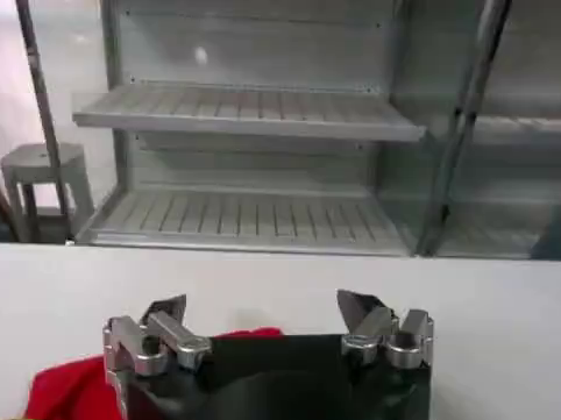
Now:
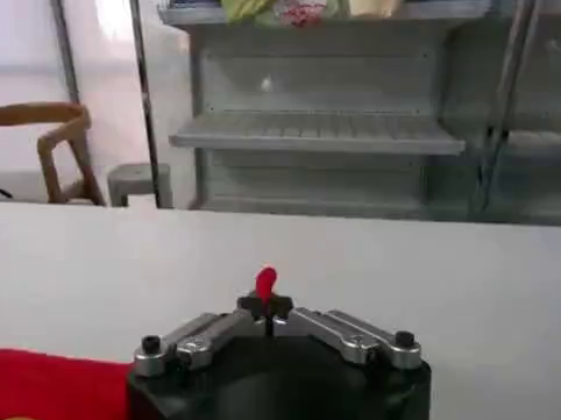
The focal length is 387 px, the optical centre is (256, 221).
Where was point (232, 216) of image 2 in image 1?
[139, 258]
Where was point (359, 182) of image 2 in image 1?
[304, 168]
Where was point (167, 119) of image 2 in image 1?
[69, 92]
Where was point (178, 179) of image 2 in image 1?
[95, 164]
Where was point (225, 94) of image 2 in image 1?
[148, 62]
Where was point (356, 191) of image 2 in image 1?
[302, 178]
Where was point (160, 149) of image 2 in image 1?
[60, 131]
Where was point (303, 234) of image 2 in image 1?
[254, 293]
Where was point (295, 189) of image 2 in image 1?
[233, 175]
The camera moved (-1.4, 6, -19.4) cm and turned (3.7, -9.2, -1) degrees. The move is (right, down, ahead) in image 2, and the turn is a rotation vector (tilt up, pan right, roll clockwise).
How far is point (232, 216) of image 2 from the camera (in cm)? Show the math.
Match in image 1: (139, 258)
Lens distortion: small
Corrected for the turn = (139, 258) rotated by (-3.7, 9.2, 1) degrees = (203, 280)
Parallax in y = 280 - 216 = 64 px
Pixels from centre = 280 - 221 = 59 px
Depth = (focal length * move down - pixels from centre * move ahead) / parallax = (387 * 6 - 59 * (-19.4)) / 64 = (2322 - (-1144.6)) / 64 = 3466.6 / 64 = 54.2 cm
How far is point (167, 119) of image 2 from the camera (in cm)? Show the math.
Match in image 1: (69, 92)
Lens distortion: small
Corrected for the turn = (69, 92) rotated by (-3.7, 9.2, 1) degrees = (145, 124)
Parallax in x = 145 - 167 = -22 px
Pixels from centre = 145 - 256 = -111 px
Depth = (focal length * move right - pixels from centre * move ahead) / parallax = (387 * (-1.4) - (-111) * (-19.4)) / (-22) = (-541.8 - 2153.4) / (-22) = -2695.2 / (-22) = 122.5 cm
